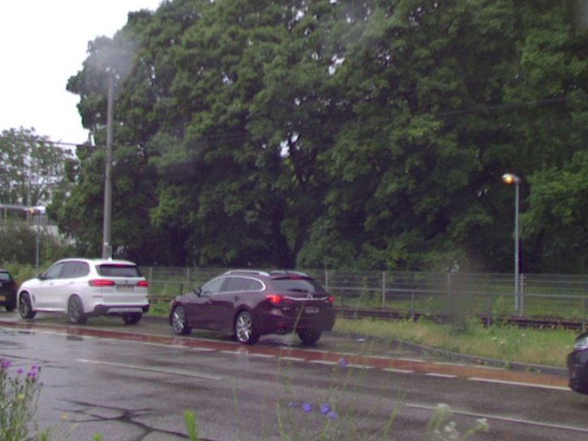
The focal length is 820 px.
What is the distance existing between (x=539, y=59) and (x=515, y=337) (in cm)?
1617

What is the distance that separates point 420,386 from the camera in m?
32.3

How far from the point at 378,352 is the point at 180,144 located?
25.9 m

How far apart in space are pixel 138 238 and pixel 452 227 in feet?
85.5

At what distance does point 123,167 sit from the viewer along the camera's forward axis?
44.4m

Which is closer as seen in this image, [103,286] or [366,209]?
[103,286]

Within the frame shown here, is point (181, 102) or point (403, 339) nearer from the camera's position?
point (403, 339)

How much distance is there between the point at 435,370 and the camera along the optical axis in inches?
643

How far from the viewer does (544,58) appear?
29251 millimetres

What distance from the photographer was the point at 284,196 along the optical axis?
42.0m

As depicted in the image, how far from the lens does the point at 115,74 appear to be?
164 ft

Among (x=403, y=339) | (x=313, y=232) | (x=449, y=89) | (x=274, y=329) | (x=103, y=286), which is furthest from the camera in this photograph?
(x=313, y=232)

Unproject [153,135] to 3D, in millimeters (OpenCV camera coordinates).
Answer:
(-8143, -4832, 47141)

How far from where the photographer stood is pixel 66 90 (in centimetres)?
4950

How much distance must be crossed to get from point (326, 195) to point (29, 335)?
51.1ft

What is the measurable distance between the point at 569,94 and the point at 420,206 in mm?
6724

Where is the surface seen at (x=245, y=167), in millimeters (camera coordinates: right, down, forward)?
(-2603, -2743, 43175)

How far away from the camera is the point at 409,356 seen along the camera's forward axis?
581 inches

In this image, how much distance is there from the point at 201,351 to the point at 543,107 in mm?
20012

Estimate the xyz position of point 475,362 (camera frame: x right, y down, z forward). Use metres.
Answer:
(3.08, 2.37, 14.21)

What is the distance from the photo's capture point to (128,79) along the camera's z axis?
45.7 meters

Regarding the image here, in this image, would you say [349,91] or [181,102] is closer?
[349,91]

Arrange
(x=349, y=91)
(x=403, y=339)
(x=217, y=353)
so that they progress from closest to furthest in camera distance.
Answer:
(x=217, y=353) → (x=403, y=339) → (x=349, y=91)
